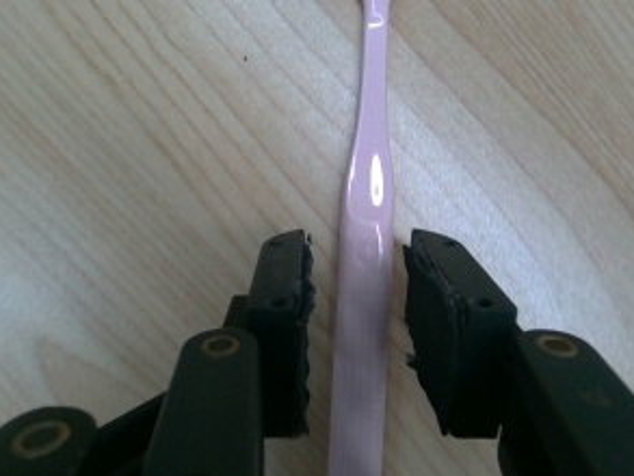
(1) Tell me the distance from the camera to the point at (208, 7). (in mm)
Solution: 121 millimeters
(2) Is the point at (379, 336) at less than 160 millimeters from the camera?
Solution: yes
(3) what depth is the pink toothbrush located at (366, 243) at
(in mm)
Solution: 118 millimeters
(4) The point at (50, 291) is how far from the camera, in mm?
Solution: 121 millimeters
